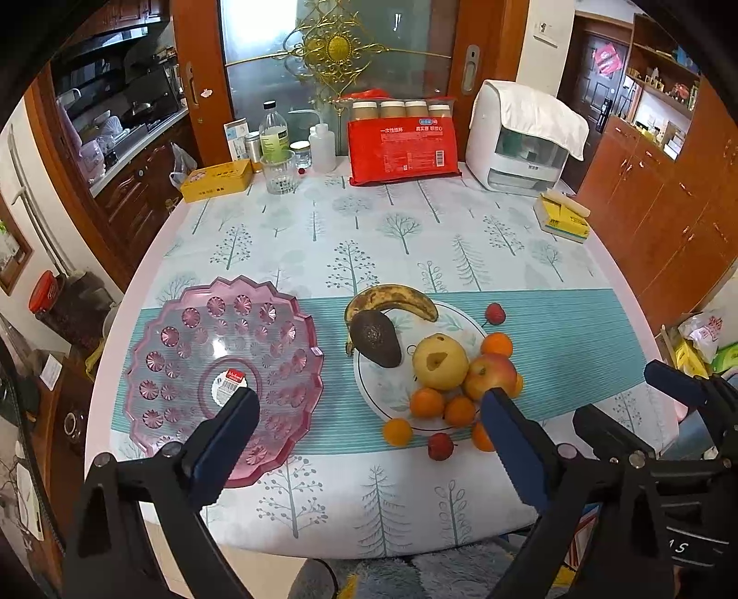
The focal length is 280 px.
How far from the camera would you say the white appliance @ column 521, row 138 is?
513 millimetres
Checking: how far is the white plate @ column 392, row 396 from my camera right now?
350 millimetres
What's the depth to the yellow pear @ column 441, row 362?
321 millimetres
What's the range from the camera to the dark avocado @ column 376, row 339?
345 millimetres
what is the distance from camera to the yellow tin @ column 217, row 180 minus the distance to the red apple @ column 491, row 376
272 millimetres
